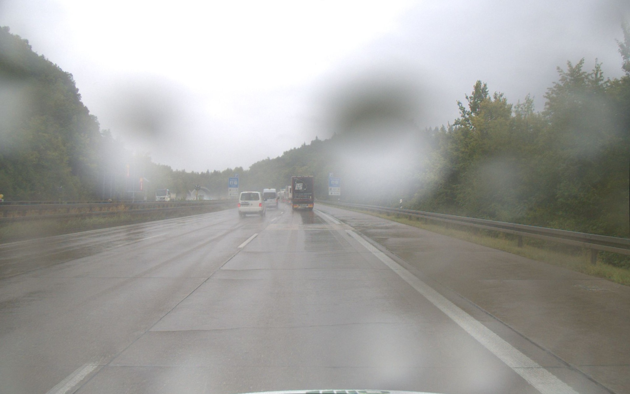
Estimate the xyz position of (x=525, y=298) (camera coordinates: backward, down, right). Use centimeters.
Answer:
(-813, 154, 315)

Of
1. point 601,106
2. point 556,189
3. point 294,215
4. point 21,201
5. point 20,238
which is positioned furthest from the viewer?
point 21,201

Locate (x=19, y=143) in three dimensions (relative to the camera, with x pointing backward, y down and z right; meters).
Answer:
(-69.83, -6.27, -39.58)

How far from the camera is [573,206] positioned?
20.0 metres

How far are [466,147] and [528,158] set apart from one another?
554 inches

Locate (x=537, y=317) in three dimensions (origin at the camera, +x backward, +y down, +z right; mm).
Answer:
(-6946, 1538, 2849)

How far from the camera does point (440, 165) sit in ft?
132

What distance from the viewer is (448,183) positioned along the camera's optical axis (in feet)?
126

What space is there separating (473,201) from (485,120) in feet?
26.5

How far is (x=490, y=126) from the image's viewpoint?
114ft

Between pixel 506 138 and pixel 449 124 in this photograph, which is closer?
pixel 506 138

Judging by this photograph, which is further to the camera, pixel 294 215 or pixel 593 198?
pixel 294 215

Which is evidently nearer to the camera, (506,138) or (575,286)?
(575,286)

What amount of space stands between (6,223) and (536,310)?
59.7ft

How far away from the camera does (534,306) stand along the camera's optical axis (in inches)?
300

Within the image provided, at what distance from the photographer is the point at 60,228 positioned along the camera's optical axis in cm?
2252

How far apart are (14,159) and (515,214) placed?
6662 centimetres

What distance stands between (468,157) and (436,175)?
30.9 feet

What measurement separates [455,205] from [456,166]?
148 inches

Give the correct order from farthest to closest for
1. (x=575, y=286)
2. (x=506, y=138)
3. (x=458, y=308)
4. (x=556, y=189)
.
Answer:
(x=506, y=138)
(x=556, y=189)
(x=575, y=286)
(x=458, y=308)

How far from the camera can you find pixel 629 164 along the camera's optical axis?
58.6 feet

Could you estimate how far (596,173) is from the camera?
18.9 metres

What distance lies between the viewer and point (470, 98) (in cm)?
4011
